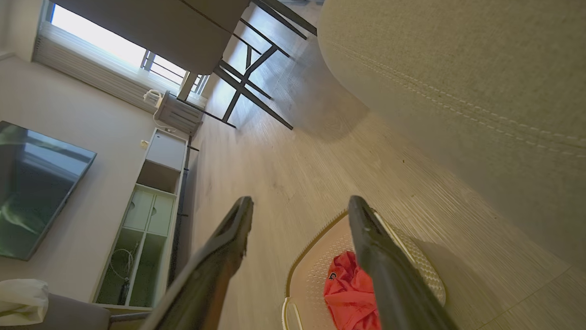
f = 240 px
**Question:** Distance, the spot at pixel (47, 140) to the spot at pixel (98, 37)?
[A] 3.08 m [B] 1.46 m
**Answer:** B

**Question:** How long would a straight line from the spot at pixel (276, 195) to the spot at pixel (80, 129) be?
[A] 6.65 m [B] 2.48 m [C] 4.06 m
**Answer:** B

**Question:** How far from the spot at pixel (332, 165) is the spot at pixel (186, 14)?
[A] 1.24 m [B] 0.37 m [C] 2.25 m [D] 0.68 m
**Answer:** D

